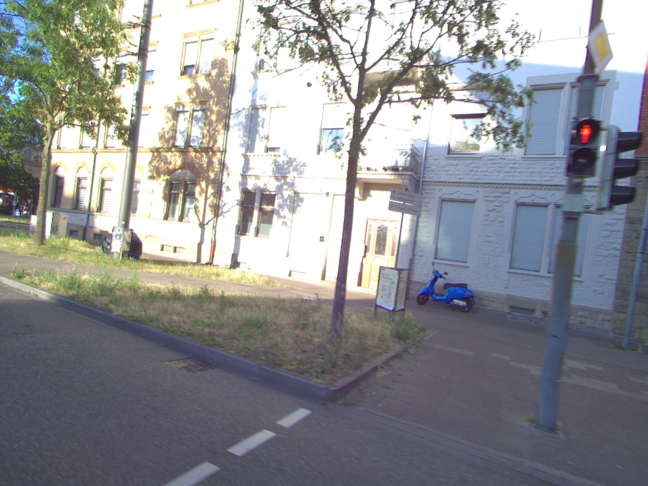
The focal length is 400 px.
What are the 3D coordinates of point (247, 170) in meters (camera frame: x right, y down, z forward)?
(-3.42, -3.10, 17.78)

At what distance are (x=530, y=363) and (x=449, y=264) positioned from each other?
22.0ft

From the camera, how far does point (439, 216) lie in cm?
1394

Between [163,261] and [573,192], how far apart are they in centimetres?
1483

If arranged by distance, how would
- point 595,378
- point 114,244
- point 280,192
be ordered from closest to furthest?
point 595,378 → point 114,244 → point 280,192

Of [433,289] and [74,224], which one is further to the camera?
[74,224]

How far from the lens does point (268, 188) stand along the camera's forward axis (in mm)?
17220

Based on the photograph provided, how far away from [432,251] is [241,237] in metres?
8.33

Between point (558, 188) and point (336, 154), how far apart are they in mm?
9461

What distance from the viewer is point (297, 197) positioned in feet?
54.9

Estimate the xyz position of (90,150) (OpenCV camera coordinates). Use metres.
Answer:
(-13.52, -5.17, 23.02)

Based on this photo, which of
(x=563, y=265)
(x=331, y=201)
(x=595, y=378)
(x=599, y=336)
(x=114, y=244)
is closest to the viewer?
(x=563, y=265)

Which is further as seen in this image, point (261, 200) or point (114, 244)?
point (261, 200)

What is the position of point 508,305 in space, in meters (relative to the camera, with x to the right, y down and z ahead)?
(5.79, 1.90, 12.63)

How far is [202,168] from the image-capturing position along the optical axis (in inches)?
741

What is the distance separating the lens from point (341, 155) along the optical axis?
587cm

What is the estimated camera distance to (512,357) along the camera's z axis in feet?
23.8

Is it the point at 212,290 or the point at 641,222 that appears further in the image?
the point at 641,222

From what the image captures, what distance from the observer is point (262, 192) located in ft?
57.5

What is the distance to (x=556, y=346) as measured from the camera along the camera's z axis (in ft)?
13.9

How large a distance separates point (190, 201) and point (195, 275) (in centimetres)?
806

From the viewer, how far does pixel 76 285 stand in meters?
7.31

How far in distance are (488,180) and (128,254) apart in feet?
41.9
